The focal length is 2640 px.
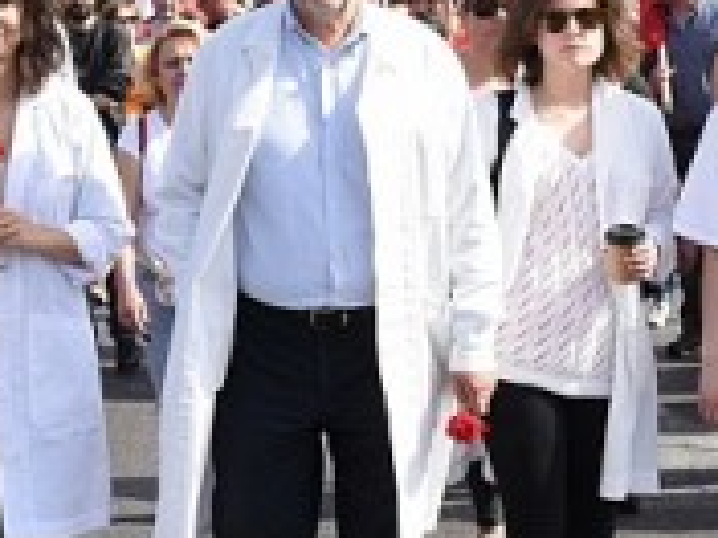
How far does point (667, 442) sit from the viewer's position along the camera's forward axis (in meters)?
9.82

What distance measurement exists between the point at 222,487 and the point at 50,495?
0.34 meters

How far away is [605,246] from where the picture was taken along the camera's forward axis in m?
5.65

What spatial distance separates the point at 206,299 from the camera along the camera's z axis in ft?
16.5

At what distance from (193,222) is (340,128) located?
37 centimetres

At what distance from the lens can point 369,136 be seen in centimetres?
497

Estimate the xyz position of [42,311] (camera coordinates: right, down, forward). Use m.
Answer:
(-0.62, 0.08, 5.19)

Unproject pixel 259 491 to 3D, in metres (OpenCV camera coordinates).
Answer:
(-0.19, 0.43, 5.10)

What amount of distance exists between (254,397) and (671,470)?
4364 millimetres

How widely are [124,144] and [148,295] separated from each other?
633 mm

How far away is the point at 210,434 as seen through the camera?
16.7 ft

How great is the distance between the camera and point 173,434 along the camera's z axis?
505 cm

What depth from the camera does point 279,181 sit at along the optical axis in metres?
5.01

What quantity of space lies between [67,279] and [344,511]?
2.39ft

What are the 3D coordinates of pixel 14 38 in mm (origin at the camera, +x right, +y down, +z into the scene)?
(-703, -469, 5361)

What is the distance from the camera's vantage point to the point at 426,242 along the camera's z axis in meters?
5.07

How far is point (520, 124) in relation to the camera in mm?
5771
